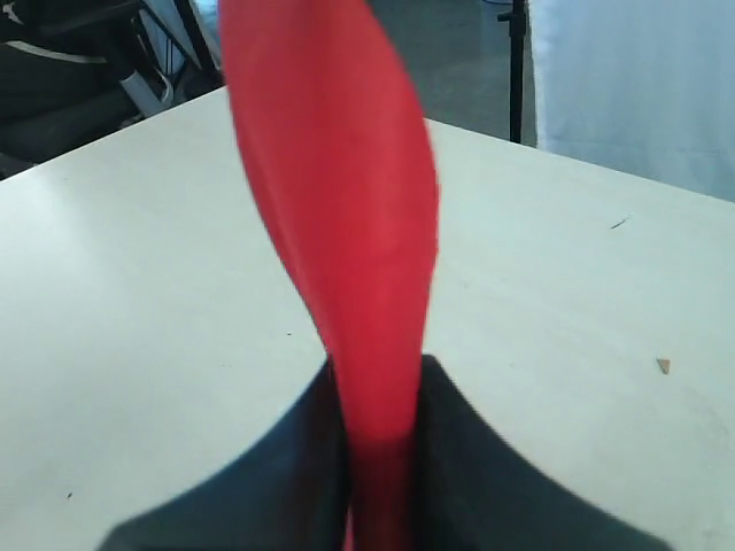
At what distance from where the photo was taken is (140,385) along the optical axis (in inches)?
15.02

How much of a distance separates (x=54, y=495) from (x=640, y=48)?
3.114ft

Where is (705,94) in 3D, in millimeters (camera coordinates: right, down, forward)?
(513, -239, 864)

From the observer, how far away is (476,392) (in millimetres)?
341

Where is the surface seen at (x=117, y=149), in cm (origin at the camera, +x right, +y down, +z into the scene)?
(-29.9, -12.4, 68.7)

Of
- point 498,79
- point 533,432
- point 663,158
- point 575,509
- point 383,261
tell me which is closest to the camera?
point 575,509

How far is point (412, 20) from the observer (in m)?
3.570

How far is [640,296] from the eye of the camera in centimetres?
38.5

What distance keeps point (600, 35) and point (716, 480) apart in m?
0.823

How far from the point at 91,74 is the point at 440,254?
4.760 feet

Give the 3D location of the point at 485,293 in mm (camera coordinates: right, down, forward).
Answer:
(86, 29, 407)

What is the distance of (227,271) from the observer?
467 millimetres

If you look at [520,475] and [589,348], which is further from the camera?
[589,348]

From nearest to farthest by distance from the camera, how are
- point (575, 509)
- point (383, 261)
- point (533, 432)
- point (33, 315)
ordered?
point (575, 509)
point (383, 261)
point (533, 432)
point (33, 315)

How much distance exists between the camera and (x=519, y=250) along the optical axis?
1.440 feet

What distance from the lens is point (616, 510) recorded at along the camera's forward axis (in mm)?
276

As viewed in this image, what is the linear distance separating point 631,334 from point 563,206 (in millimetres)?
149

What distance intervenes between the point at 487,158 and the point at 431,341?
0.247 meters

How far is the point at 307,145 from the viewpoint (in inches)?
3.42

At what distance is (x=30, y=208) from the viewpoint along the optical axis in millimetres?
598

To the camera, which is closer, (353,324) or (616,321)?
(353,324)

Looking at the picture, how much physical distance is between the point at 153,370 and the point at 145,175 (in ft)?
0.993
